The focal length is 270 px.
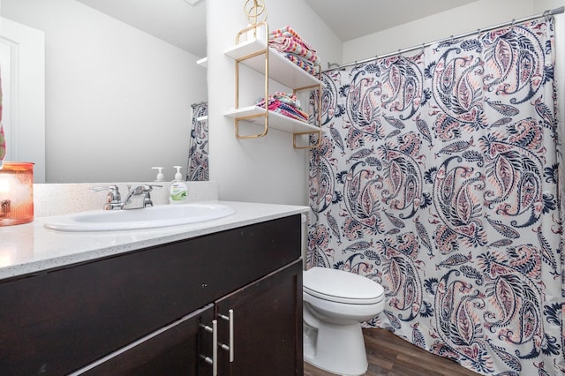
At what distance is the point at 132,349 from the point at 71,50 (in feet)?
3.12

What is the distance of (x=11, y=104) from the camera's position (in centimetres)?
80

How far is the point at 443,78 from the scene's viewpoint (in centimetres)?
160

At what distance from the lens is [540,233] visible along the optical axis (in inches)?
53.7

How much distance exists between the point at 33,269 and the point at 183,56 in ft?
3.66

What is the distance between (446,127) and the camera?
160 cm

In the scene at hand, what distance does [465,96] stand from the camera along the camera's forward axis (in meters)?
1.54

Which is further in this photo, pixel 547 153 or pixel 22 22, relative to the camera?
pixel 547 153

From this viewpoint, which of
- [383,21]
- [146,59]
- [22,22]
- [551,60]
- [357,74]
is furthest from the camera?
[383,21]

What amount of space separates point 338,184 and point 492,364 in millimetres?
1311

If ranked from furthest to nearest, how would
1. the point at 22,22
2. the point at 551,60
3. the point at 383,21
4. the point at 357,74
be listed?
the point at 383,21 → the point at 357,74 → the point at 551,60 → the point at 22,22

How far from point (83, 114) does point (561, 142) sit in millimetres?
2112

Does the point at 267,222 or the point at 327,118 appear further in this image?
the point at 327,118

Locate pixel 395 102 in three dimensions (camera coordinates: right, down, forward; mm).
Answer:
(732, -550, 1760)

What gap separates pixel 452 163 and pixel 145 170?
161 centimetres

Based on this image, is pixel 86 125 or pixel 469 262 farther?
pixel 469 262

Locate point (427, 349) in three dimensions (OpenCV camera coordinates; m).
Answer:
(0.88, 0.98, 1.65)

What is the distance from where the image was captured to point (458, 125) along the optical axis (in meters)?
1.56

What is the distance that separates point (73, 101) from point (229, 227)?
0.70 meters

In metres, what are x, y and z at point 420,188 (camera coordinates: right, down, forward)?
(0.85, 0.00, 1.68)

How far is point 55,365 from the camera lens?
45 centimetres

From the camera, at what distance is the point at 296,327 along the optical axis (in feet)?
3.57

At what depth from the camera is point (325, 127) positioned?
6.58ft
